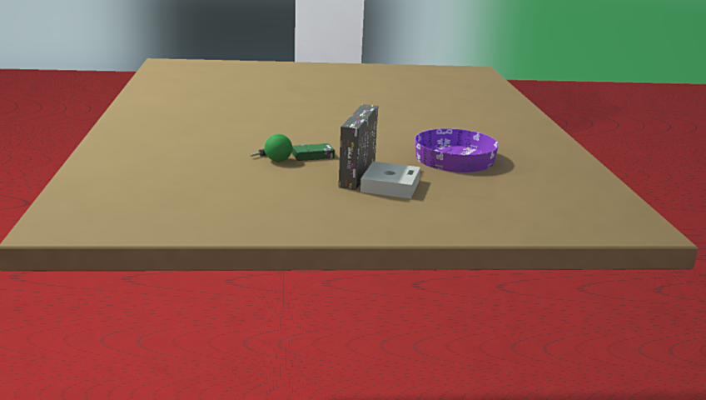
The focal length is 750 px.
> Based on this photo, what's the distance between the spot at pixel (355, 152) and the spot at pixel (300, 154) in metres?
Approx. 0.136 m
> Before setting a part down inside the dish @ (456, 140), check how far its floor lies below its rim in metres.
Approx. 0.025 m
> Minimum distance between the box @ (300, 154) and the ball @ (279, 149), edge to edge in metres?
Approx. 0.007 m
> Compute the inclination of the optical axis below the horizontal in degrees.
Approx. 23°
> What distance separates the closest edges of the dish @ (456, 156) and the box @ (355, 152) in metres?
Approx. 0.062 m
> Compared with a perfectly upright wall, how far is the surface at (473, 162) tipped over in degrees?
Approx. 8°
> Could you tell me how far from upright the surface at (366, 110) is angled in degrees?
Approx. 89°
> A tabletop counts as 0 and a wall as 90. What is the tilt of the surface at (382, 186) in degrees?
Approx. 90°
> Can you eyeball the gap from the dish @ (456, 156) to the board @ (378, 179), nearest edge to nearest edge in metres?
Approx. 0.052 m
